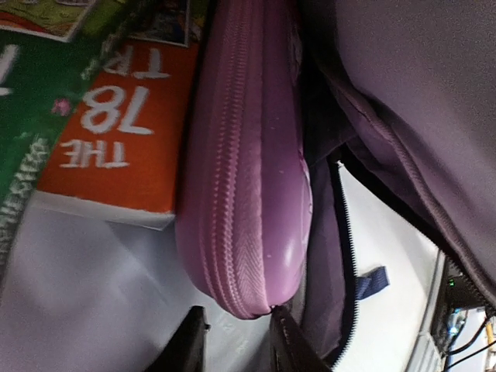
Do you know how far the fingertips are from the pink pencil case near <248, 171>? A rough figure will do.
about 6 centimetres
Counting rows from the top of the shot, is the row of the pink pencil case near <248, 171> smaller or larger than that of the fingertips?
smaller
